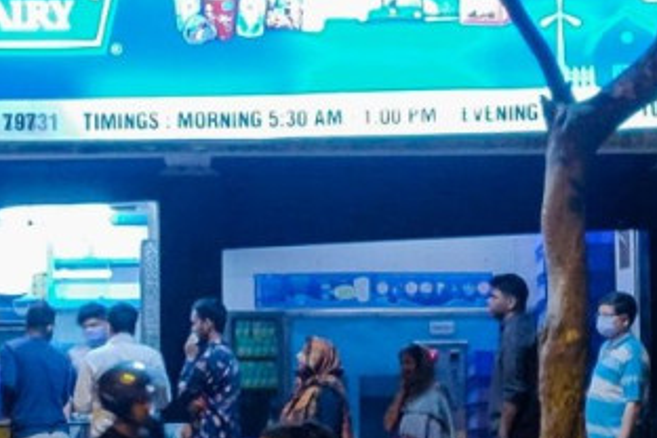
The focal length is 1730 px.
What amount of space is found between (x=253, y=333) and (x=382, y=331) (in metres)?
0.93

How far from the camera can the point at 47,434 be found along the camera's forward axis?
11373 millimetres

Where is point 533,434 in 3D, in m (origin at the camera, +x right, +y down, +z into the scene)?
(1.31, 1.38, 11.07)

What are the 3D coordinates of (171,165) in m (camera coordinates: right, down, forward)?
(-1.11, -0.38, 12.22)

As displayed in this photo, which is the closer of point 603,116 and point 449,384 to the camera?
point 603,116

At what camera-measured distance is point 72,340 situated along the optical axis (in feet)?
44.8

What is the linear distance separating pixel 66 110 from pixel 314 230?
222 cm

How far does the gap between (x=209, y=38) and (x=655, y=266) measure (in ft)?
12.0

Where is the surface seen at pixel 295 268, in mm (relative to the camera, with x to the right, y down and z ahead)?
(-236, 358, 12492)

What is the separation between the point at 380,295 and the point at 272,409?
1128mm

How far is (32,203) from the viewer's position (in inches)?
490

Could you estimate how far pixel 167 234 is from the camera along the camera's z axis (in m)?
12.5

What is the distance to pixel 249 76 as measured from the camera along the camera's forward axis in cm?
1135

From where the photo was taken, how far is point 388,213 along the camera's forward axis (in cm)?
1262

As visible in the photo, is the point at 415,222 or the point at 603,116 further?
the point at 415,222

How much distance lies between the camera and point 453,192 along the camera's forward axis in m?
12.6

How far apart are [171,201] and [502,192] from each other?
2.40 m

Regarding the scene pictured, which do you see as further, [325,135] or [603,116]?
[325,135]

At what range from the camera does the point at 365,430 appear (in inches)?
490

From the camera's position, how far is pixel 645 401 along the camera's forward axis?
10887mm

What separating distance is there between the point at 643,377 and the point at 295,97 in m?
2.85
